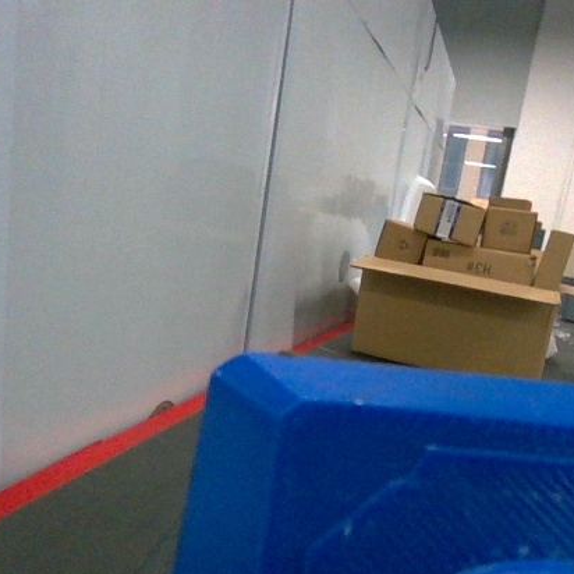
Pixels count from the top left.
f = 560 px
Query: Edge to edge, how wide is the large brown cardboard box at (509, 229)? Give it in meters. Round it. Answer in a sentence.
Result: That'd be about 0.1 metres.
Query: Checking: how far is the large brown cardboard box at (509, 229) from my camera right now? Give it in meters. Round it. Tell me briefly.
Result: 1.4 metres from the camera.
